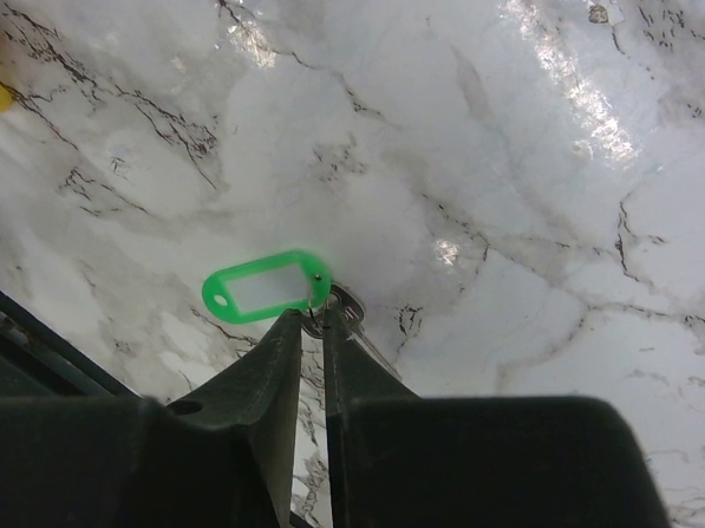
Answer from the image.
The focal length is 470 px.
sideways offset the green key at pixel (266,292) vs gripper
The side offset from the fingertips to the green key at pixel (266,292) works out to 0.6 in to the left.
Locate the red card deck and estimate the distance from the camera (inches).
I can't spot any red card deck.
